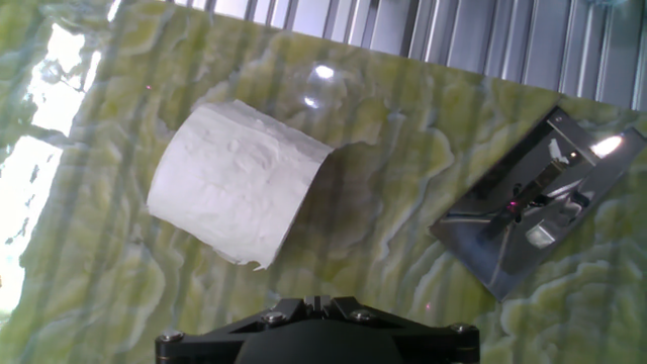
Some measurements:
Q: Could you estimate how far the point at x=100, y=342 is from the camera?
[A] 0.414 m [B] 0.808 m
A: A
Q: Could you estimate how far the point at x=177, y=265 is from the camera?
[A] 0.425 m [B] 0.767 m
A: A
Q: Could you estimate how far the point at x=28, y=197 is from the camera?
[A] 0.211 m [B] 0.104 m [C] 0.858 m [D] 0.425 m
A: D
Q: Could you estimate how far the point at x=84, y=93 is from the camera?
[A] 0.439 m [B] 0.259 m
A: A
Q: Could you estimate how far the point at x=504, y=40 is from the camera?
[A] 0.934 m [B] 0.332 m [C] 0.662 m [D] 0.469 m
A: D
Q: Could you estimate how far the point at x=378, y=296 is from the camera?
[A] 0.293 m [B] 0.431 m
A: B
